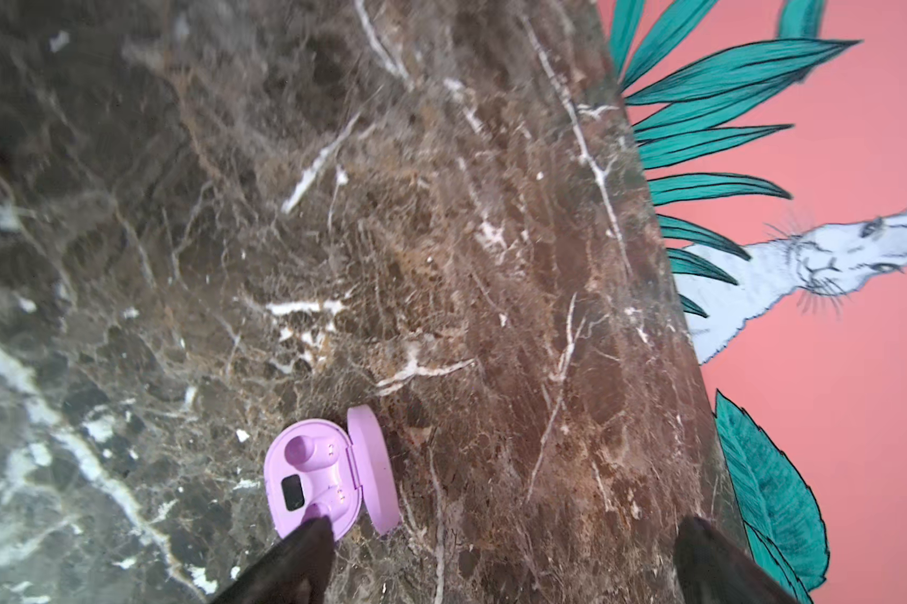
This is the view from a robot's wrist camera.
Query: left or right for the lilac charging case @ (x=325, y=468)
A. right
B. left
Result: B
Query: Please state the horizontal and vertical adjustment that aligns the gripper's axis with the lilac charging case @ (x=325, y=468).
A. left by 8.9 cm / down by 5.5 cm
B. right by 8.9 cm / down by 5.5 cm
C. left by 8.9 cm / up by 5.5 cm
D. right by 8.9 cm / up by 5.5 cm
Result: A
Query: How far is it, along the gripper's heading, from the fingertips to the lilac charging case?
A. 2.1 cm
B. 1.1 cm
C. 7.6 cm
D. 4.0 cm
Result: C
